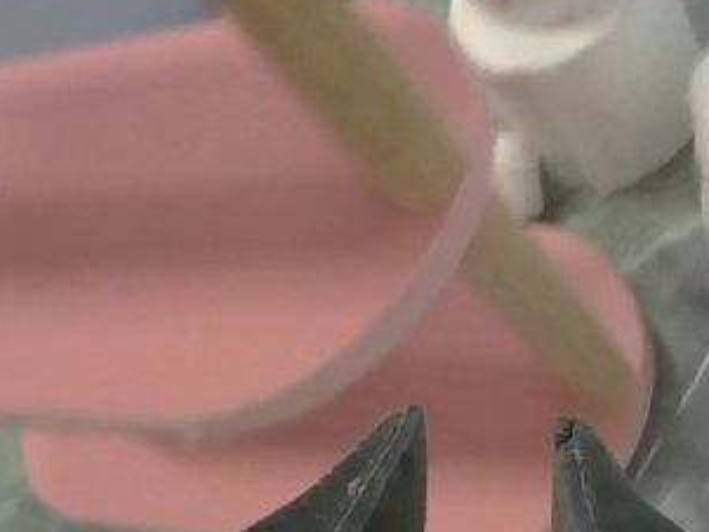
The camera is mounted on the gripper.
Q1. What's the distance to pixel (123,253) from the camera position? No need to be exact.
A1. 40 centimetres

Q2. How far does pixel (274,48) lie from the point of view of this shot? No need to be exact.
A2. 28 centimetres

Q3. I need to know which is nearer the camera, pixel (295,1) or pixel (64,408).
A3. pixel (295,1)

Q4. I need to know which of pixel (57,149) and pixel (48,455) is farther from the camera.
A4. pixel (48,455)

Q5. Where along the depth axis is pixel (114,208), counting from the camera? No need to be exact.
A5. 42 centimetres

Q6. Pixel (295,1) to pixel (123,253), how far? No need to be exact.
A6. 16 centimetres

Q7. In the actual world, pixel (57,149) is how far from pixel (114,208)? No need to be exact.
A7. 6 centimetres

